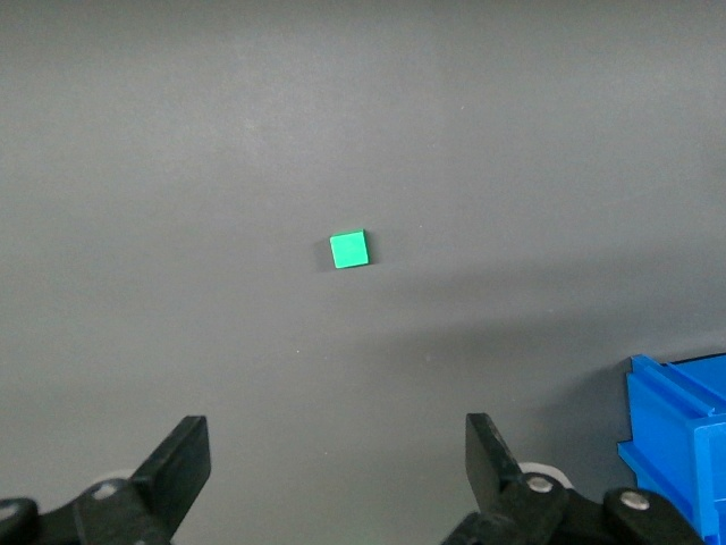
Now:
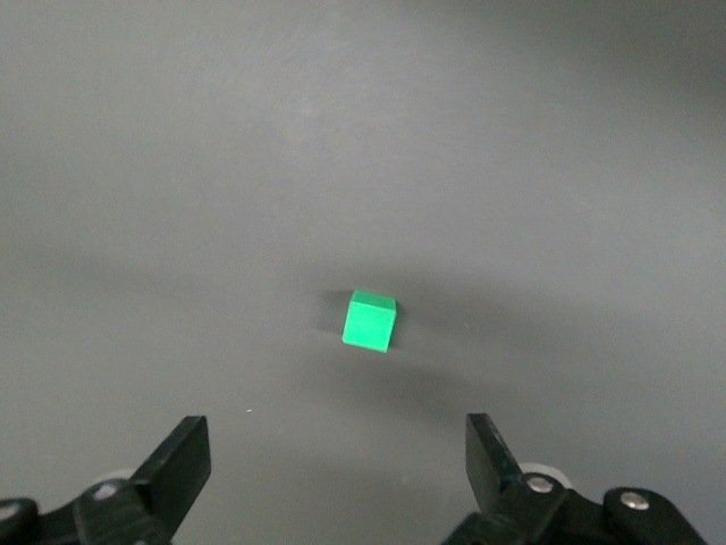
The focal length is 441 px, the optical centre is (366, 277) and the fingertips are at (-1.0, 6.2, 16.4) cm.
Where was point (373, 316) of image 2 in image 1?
[350, 242]
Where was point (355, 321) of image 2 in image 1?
[339, 251]
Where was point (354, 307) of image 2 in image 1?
[334, 241]
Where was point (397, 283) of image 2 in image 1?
[359, 216]
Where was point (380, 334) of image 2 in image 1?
[359, 252]
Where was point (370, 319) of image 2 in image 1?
[348, 245]
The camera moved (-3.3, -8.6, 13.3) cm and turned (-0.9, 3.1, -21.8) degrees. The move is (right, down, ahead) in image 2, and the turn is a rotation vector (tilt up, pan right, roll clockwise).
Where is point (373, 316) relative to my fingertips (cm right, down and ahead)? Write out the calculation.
In image 1: (350, 242)
Lens distortion: small
Corrected for the turn = (350, 242) rotated by (0.9, -3.1, 21.8) degrees = (342, 227)
Disparity in y = 227 - 316 = -89 px
Pixels from centre = 227 - 277 = -50 px
Depth = (focal length * move down - pixels from centre * move ahead) / disparity = (441 * (-8.6) - (-50) * 13.3) / (-89) = (-3792.6 - (-665)) / (-89) = -3127.6 / (-89) = 35.1 cm
Right of the camera = (x - centre x) * depth / focal length = (373 - 366) * 35.1 / 441 = 0.6 cm
Down from the camera = (y - centre y) * depth / focal length = (316 - 277) * 35.1 / 441 = 3.1 cm
Offset = (right, down, depth) - fingertips = (0.6, 3.1, 35.1) - (-1.0, 6.2, 16.4) = (1.6, -3.1, 18.7) cm
Would the fingertips close on that exact spot? no
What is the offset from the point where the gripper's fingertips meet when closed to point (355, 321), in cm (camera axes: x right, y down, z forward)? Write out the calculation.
In image 1: (339, 251)
Lens distortion: small
Corrected for the turn = (339, 251) rotated by (0.9, -3.1, 21.8) degrees = (328, 231)
Disparity in y = 231 - 321 = -90 px
Pixels from centre = 231 - 277 = -46 px
Depth = (focal length * move down - pixels from centre * move ahead) / disparity = (441 * (-8.6) - (-46) * 13.3) / (-90) = (-3792.6 - (-611.8)) / (-90) = -3180.8 / (-90) = 35.3 cm
Right of the camera = (x - centre x) * depth / focal length = (355 - 366) * 35.3 / 441 = -0.9 cm
Down from the camera = (y - centre y) * depth / focal length = (321 - 277) * 35.3 / 441 = 3.5 cm
Offset = (right, down, depth) - fingertips = (-0.9, 3.5, 35.3) - (-1.0, 6.2, 16.4) = (0.1, -2.7, 18.9) cm
Would the fingertips close on that exact spot? no
